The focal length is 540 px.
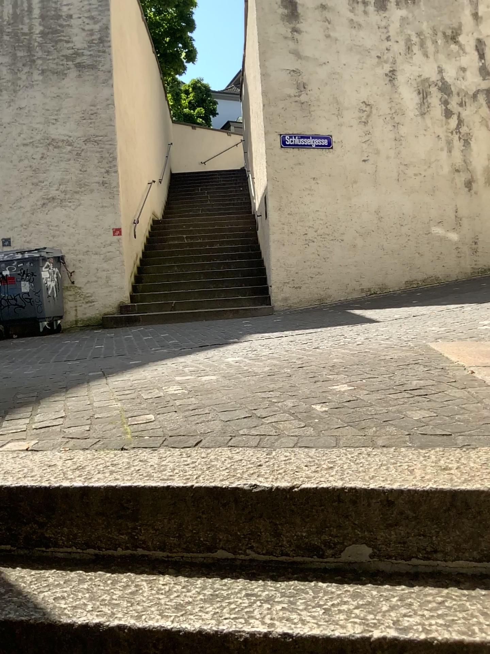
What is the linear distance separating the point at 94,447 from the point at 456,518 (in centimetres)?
105

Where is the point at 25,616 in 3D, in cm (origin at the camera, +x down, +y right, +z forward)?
(61, -46, 114)

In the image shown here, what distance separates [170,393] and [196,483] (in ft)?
3.49

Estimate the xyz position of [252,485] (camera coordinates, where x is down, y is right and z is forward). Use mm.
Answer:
(380, 16, 1294)

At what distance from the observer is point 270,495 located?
1.28m

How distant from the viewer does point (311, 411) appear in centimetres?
193

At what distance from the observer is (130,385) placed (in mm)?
2588

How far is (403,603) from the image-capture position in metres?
1.09

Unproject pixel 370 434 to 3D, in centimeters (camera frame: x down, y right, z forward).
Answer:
(33, 37, 162)

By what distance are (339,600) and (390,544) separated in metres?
0.20

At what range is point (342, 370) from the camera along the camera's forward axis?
270cm

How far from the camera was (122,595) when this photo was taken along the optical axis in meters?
1.18

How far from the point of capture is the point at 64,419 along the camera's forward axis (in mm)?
2039

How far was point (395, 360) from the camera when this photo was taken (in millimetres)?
2918

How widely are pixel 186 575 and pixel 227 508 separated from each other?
17 cm

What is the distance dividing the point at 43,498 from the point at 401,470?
2.96 ft

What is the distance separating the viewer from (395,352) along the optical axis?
3191 millimetres

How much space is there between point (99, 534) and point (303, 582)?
53 centimetres

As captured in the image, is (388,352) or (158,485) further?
(388,352)
